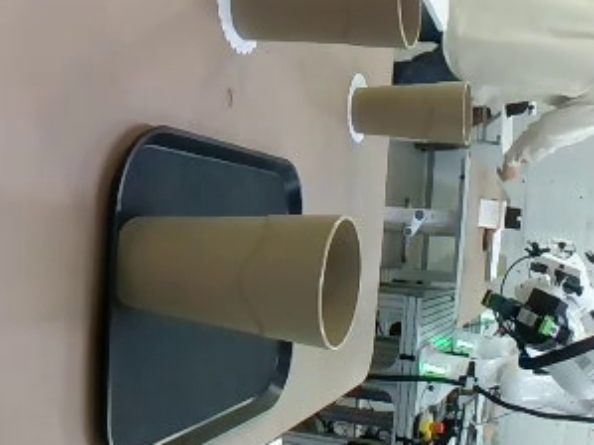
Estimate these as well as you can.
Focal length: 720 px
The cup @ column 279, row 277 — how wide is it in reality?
Approximately 2.8 inches.
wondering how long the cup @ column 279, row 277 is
Approximately 6.6 inches.
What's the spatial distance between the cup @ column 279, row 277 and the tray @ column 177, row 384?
Approximately 8.2 inches.
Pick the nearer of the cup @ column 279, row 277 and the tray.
The cup.
